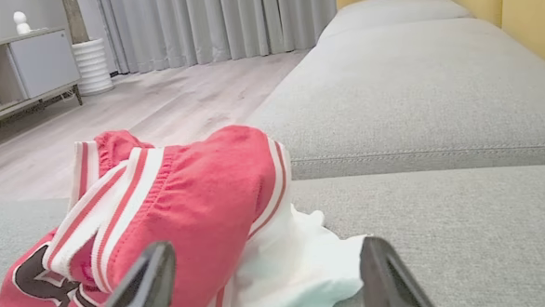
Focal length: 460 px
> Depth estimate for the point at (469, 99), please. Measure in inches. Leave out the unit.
26.7
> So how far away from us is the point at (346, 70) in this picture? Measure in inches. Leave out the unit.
37.2
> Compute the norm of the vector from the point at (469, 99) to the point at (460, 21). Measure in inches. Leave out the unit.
32.8
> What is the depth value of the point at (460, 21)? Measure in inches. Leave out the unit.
55.4
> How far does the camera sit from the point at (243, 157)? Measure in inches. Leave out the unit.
9.6
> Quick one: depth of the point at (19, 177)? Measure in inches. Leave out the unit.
75.2
